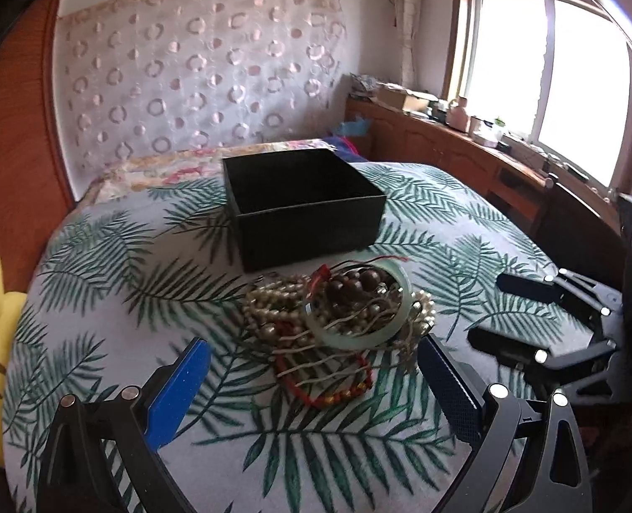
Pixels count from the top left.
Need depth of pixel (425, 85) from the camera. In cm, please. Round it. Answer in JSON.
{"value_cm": 162}

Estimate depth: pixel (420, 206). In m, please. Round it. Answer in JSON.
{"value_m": 0.32}

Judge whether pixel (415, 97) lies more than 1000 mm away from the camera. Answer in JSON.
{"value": true}

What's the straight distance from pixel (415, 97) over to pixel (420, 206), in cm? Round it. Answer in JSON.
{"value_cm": 162}

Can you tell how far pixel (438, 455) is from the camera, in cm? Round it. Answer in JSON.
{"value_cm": 11}

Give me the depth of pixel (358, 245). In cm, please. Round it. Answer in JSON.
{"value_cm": 24}

